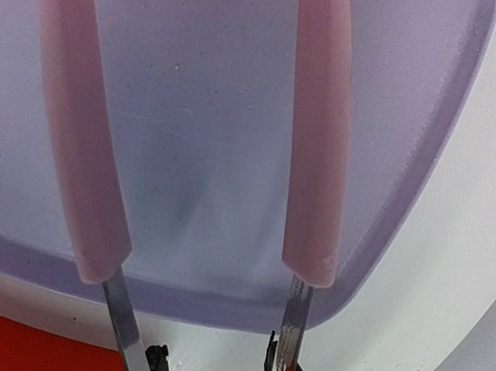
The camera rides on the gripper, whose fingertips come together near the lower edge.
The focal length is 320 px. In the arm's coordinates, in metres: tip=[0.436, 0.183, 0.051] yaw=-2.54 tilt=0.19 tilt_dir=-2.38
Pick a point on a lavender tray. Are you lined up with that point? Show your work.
Lavender tray: pixel (199, 39)
Going straight down, the gripper lands at: (193, 270)
Gap right in the picture ≈ 0.006 m
Gap up in the picture ≈ 0.092 m
Picture right, in the arm's axes = (cos(yaw), sin(yaw)) = (cos(-2.54), sin(-2.54)) = (-0.824, -0.566)
Picture up, in the arm's axes = (-sin(yaw), cos(yaw)) = (0.566, -0.824)
Move = gap right * picture right + gap up * picture up = 0.006 * (-0.824, -0.566) + 0.092 * (0.566, -0.824) = (0.047, -0.079) m
New position = tip + move = (0.436, 0.183) + (0.047, -0.079) = (0.483, 0.104) m
Length of the move = sqrt(0.047^2 + (-0.079)^2) = 0.092 m
Lined up (within 0.02 m)? 0.092 >= 0.02, so no
